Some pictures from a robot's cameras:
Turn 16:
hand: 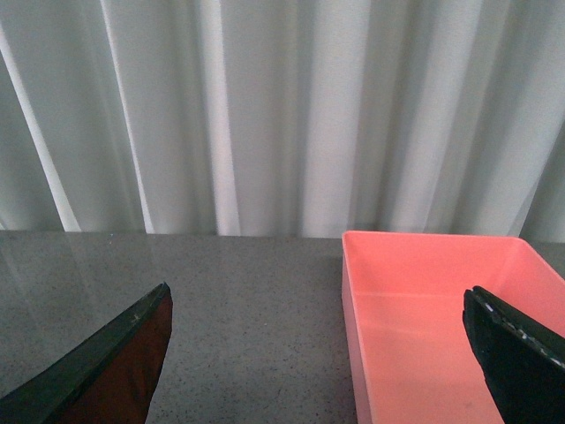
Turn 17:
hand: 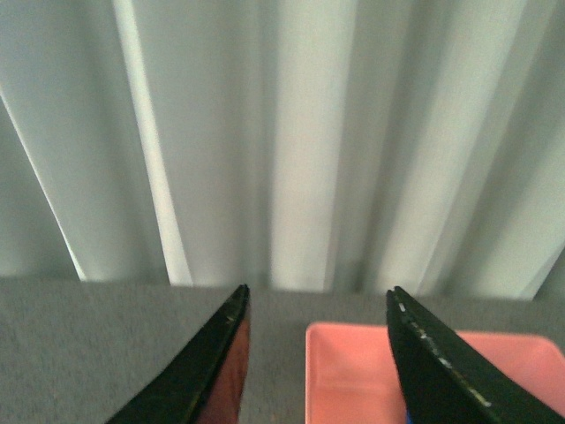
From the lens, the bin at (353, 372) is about forty-one centimetres away.
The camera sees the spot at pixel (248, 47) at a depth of thirty-seven centimetres.
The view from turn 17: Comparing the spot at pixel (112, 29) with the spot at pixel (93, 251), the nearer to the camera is the spot at pixel (112, 29).
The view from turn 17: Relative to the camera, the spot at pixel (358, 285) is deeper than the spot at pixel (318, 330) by twenty-one centimetres.
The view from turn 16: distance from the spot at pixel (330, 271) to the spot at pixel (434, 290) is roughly sixteen centimetres
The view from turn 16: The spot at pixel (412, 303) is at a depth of fifty-two centimetres.
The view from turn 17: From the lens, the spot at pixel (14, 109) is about thirty-seven centimetres away.
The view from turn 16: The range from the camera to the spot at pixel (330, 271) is fifty-eight centimetres.
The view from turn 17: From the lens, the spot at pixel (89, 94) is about forty centimetres away.
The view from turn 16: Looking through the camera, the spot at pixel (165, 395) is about thirty-nine centimetres away.
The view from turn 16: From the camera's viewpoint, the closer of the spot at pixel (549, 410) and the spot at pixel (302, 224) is the spot at pixel (549, 410).
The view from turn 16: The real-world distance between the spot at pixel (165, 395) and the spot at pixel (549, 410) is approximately forty centimetres.
